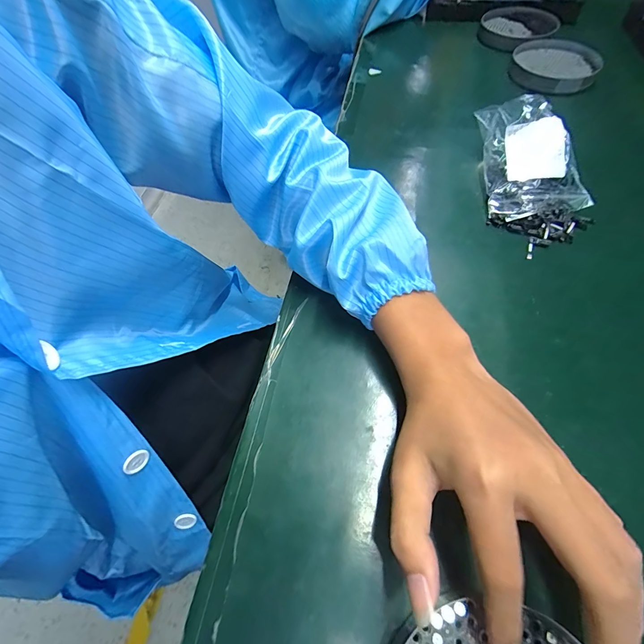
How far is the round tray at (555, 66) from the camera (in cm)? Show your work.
Opposite edges: (511, 55), (600, 70)
Physical span ≈ 13.4 cm
Span in the image = √((600 - 511)² + (70 - 55)²) = 90 px
Focal length ≈ 330 px
Depth = focal length × physical span / span in the image = 330 × 13.4 / 90 = 49.1 cm
